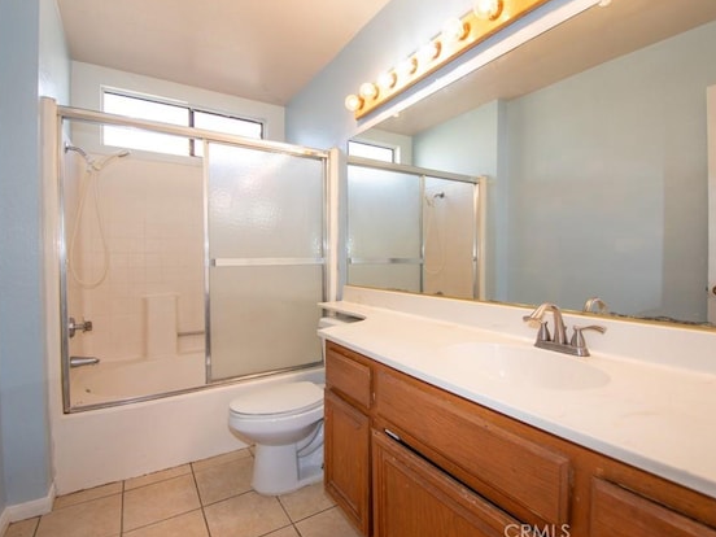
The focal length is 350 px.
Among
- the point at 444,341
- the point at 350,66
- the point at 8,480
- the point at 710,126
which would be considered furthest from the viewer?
the point at 350,66

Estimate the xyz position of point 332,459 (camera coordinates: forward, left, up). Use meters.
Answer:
(1.40, 0.10, -0.77)

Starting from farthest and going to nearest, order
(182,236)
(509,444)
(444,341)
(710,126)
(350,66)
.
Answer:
(182,236) > (350,66) > (444,341) > (710,126) > (509,444)

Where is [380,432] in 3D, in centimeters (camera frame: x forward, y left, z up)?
(112, -7, -53)

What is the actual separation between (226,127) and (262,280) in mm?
1699

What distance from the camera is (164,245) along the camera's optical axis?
2704 millimetres

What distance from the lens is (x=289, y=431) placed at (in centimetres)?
158

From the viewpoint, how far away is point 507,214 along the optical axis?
1363 millimetres

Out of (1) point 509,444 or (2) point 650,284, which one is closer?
(1) point 509,444

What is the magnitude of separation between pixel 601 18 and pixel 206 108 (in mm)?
2773

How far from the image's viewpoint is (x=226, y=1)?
73.4 inches

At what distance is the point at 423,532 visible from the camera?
3.09ft

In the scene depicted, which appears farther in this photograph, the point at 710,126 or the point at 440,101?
the point at 440,101

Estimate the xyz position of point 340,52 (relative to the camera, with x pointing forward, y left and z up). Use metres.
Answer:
(2.31, 0.12, 1.45)

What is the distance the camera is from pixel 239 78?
2.65 metres

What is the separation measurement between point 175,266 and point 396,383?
2345 mm

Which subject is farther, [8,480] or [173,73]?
[173,73]

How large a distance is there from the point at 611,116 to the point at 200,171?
9.06ft

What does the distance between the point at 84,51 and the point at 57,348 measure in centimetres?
202

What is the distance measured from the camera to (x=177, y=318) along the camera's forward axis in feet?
8.82

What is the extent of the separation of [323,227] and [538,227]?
4.57 ft

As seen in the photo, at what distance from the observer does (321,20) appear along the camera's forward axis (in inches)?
79.2

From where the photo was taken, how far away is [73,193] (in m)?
2.11
